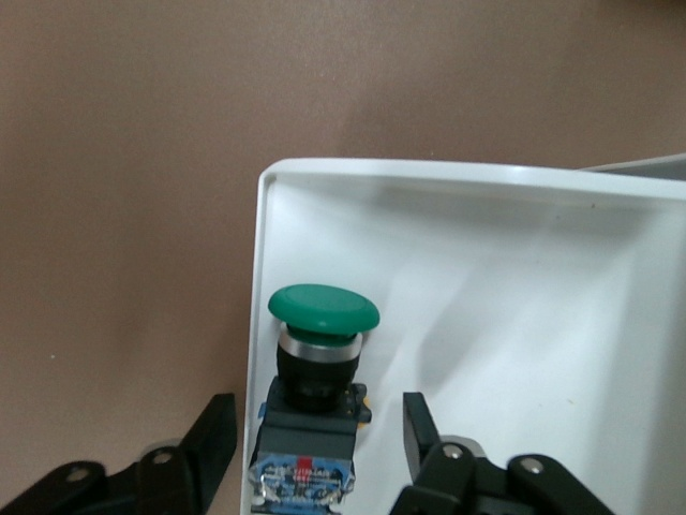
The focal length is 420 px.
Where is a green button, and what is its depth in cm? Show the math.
Location: (315, 308)
Edges: (269, 300), (379, 318)
Span in pixels = sqrt((379 - 269)^2 + (318 - 300)^2) = 111 px
Actual span: about 3.6 cm
Depth = focal length * actual span / span in pixels = 420 * 3.6 / 111 = 13.6 cm
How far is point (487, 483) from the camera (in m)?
0.10
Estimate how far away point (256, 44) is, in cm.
22.2
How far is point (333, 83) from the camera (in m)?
0.23
